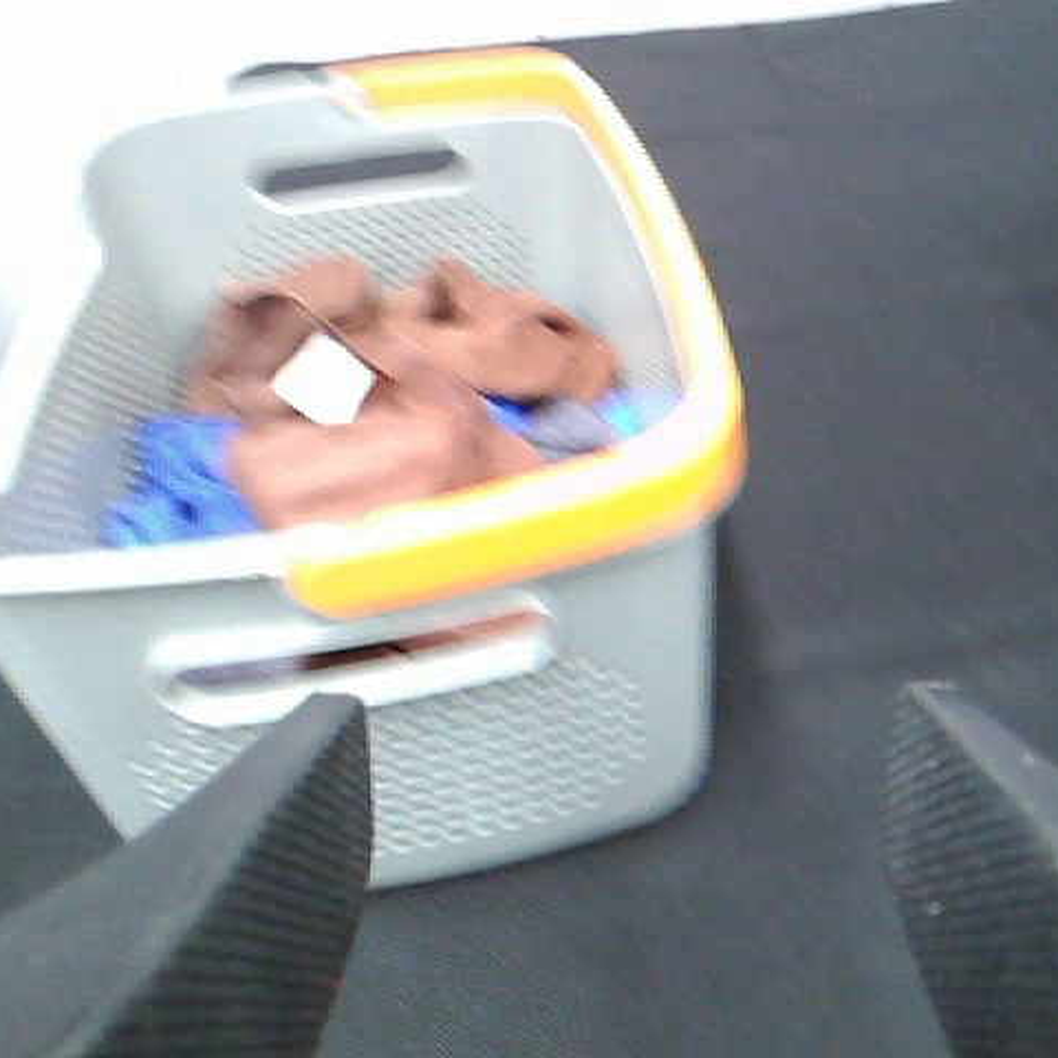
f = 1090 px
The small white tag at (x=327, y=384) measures 35 mm across.
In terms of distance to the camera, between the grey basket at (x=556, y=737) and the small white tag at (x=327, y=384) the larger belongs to the small white tag.
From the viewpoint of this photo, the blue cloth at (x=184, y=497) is 506 mm away.
